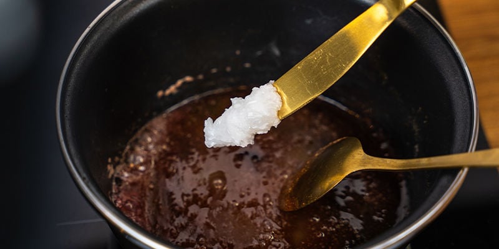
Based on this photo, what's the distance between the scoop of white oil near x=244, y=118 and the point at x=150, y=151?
8.1 centimeters
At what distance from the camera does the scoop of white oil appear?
37.0 centimeters
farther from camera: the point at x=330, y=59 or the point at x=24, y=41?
The point at x=24, y=41
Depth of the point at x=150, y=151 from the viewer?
43.4 centimeters
